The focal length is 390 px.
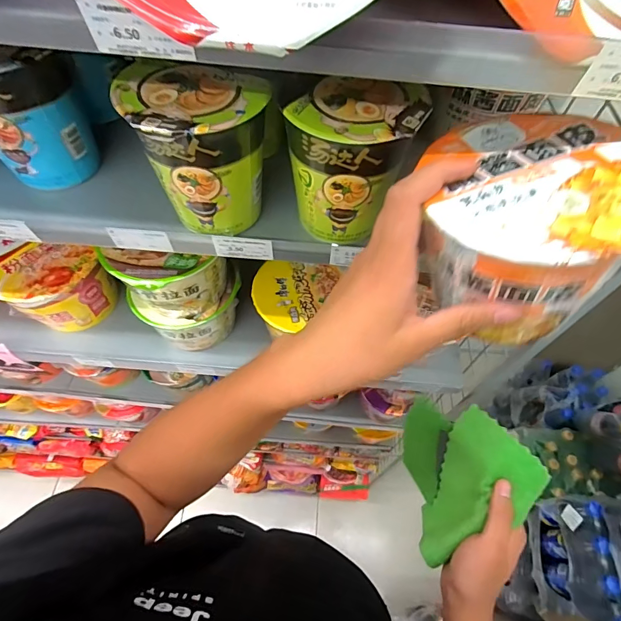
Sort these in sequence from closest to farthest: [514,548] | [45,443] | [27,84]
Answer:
[27,84], [514,548], [45,443]

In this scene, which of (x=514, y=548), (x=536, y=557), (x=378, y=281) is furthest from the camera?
(x=536, y=557)

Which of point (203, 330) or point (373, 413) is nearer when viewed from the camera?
point (203, 330)

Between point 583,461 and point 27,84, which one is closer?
point 27,84

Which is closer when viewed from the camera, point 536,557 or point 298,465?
point 536,557

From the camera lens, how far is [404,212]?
0.217 m

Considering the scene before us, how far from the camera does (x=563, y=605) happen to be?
867mm

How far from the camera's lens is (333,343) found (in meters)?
0.243

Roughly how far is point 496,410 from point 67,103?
160.4 centimetres

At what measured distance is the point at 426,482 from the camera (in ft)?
1.615

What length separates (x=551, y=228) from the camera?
195 millimetres

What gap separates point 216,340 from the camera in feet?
1.835

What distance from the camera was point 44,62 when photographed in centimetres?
29.9

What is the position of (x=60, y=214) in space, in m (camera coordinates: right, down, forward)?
(-0.259, -0.099, 0.411)

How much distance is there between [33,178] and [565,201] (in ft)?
1.402

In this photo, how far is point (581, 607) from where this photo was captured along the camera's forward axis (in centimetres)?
80.1

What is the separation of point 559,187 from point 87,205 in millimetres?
431

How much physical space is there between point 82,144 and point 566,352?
157.5cm

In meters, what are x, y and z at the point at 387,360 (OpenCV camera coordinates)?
(0.048, 0.031, 0.239)

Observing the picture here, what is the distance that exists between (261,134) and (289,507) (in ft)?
4.889

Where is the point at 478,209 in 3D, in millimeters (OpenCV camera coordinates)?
(92, -55, 212)

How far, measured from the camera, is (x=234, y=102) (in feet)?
0.876

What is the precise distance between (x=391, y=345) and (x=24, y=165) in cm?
35.9
